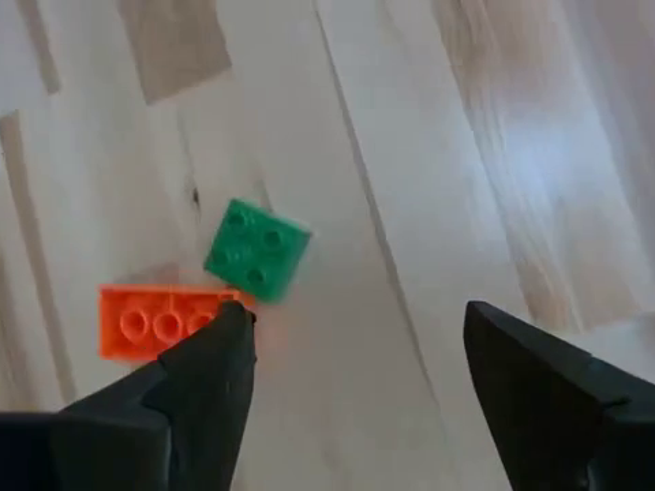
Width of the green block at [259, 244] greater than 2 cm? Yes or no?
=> Yes
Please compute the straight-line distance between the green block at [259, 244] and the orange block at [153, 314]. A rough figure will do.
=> About 5 cm
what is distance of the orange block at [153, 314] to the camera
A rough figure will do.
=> About 19 cm
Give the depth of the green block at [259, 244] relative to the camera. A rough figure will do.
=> About 18 cm
